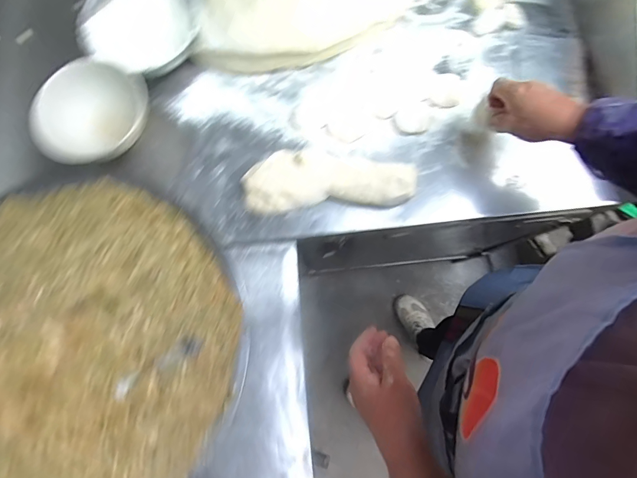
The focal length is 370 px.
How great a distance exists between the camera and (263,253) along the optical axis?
59.1 centimetres

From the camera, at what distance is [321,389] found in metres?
1.326

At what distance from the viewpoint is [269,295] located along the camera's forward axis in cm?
59.1

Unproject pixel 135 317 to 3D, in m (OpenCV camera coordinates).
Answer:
(-0.200, 0.085, 0.407)

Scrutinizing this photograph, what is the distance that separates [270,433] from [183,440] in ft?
0.545

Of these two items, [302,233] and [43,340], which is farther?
[302,233]

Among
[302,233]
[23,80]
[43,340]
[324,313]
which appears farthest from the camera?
[324,313]

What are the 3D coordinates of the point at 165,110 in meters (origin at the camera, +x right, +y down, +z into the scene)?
(-0.253, -0.212, 0.616)

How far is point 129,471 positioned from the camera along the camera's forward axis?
38.7 cm

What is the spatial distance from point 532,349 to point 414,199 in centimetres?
39.1

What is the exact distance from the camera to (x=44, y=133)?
523 mm

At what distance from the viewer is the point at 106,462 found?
0.380 meters

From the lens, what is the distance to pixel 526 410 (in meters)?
0.187

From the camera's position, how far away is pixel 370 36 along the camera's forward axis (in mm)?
640

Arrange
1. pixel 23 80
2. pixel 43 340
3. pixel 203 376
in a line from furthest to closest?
pixel 23 80 → pixel 203 376 → pixel 43 340

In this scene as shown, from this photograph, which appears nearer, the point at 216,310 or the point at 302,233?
the point at 216,310

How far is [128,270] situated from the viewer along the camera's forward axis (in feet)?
1.371

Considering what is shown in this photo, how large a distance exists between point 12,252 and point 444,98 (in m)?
0.635

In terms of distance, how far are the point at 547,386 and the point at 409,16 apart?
65.6cm

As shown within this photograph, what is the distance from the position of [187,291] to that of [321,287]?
2.914 ft

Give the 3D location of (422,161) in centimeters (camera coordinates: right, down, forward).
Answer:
(16.7, -12.5, 60.3)
